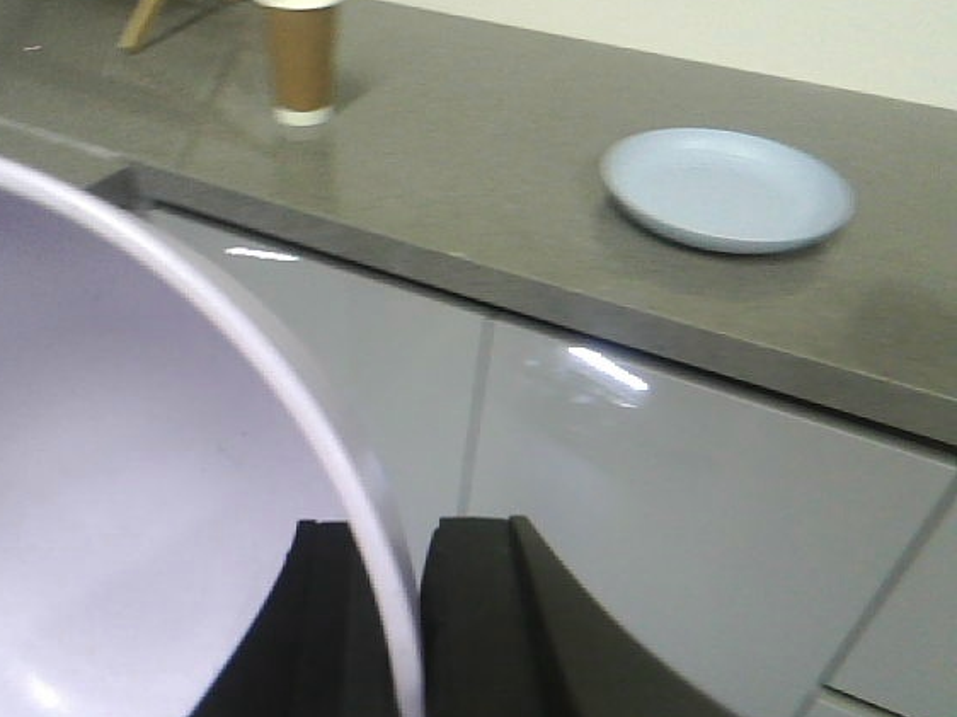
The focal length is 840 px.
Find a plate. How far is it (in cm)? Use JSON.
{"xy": [724, 191], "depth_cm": 84.6}
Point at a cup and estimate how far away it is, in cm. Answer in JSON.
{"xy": [300, 7], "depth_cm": 86.3}
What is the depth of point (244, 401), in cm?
14.4
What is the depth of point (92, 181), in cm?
85.1
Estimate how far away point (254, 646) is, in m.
0.086
